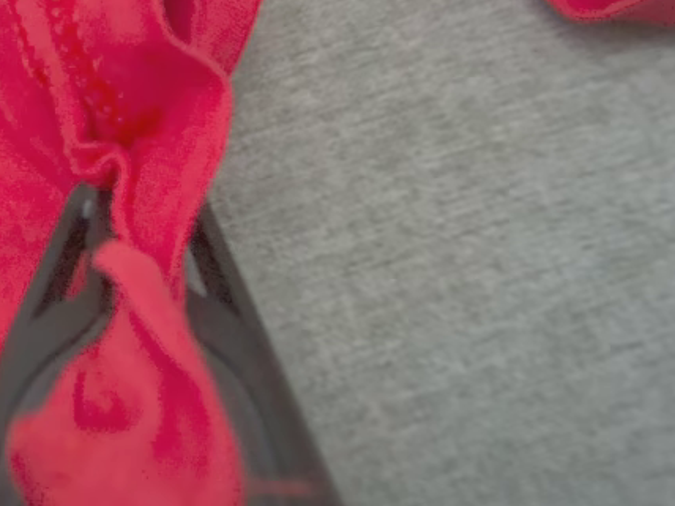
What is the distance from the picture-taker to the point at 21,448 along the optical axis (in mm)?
64

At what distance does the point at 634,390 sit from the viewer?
0.349 ft

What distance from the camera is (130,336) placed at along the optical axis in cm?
7.5

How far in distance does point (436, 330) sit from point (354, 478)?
0.82 inches

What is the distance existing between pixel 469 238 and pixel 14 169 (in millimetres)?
62

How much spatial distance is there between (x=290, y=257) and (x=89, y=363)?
4.0 cm

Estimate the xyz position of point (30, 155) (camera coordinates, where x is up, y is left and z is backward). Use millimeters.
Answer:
(13, 41, -101)

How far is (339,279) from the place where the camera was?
0.354ft

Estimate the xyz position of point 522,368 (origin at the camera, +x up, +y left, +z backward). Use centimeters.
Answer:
(-1.3, -2.1, -10.6)

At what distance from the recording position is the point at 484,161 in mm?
115

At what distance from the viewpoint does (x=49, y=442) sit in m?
0.065

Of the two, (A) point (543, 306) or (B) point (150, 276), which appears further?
(A) point (543, 306)

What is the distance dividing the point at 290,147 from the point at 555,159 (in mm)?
35

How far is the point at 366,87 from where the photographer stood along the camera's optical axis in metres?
0.119

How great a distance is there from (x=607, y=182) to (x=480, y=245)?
0.019 meters

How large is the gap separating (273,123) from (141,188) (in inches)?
1.13

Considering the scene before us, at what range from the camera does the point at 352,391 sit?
10.3 centimetres

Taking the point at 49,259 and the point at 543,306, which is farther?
the point at 543,306

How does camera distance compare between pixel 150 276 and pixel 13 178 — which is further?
pixel 13 178

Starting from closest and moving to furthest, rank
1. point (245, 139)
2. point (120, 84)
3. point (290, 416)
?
point (290, 416)
point (120, 84)
point (245, 139)

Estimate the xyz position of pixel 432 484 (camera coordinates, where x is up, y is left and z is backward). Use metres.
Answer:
(-0.026, -0.010, -0.101)

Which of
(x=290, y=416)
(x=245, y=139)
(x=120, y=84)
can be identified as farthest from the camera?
(x=245, y=139)

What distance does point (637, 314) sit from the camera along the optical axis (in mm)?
110
